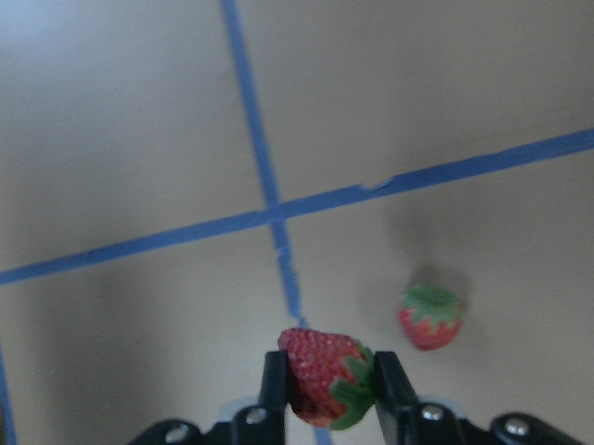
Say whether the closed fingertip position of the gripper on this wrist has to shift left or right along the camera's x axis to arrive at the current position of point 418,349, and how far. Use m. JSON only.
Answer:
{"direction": "right", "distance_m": 0.052}

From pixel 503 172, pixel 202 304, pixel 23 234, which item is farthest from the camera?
pixel 23 234

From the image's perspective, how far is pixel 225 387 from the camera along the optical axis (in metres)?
0.263

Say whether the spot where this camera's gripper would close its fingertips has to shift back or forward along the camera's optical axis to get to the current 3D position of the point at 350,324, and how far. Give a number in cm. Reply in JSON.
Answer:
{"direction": "forward", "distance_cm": 8.2}

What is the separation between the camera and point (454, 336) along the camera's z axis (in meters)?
0.209

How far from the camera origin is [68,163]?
0.985 ft

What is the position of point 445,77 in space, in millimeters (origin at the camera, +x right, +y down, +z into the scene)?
(78, -79, 230)

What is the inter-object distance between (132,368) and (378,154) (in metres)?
0.208

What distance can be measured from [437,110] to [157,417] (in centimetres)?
25.3

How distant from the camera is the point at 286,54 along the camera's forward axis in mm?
256

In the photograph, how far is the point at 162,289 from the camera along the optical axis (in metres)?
0.277

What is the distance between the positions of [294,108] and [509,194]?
0.127m

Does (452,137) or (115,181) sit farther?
(115,181)

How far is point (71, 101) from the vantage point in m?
0.300

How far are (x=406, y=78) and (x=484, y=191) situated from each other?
0.074 meters

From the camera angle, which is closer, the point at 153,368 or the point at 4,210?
the point at 153,368

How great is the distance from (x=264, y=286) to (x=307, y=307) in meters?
0.029

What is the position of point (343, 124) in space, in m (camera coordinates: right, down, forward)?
(0.026, -0.057, 0.245)

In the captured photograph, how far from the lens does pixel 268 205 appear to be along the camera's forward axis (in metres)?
0.257

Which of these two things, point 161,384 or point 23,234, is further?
point 23,234

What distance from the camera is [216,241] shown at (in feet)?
0.875

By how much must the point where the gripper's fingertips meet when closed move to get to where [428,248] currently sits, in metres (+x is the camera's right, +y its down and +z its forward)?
(0.058, -0.045, 0.071)

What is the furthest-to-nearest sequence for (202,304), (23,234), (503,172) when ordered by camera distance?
(23,234), (202,304), (503,172)

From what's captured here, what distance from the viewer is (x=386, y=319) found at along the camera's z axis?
237 millimetres

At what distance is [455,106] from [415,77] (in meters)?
0.027

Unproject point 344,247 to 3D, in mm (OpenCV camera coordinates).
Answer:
(26, 13, 244)

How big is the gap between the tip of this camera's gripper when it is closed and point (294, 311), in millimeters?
93
